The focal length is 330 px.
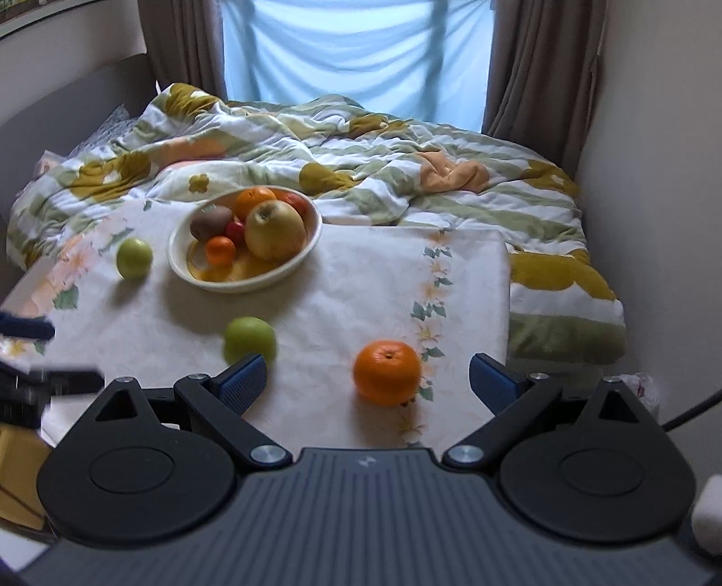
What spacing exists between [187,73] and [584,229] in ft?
6.173

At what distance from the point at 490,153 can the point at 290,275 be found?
94.9cm

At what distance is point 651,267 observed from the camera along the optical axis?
0.593m

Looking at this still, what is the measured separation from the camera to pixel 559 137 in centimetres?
114.6

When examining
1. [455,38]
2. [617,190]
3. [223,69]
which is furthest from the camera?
[223,69]

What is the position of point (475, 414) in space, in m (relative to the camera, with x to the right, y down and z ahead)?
(0.094, 0.118, 0.260)

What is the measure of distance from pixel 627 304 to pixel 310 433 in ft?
2.787

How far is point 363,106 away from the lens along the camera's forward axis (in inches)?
57.33

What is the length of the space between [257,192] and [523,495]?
428 millimetres

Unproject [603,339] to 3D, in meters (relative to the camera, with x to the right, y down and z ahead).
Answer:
(0.385, 0.101, 0.440)

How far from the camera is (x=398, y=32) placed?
46.67 inches

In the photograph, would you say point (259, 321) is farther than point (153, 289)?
No

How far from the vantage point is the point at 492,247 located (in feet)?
1.339

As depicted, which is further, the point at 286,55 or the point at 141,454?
the point at 286,55

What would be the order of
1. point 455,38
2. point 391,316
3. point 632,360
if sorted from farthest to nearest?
point 455,38
point 632,360
point 391,316

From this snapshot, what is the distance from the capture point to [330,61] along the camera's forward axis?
1340mm

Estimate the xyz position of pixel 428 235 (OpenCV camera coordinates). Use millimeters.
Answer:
(85, -56, 445)

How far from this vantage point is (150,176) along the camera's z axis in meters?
0.931

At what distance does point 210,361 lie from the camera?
29.5 cm

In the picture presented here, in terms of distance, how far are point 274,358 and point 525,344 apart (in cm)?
38.4

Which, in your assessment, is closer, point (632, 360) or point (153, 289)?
point (153, 289)

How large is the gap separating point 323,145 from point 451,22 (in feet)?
2.692

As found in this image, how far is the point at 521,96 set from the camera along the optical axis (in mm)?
1095
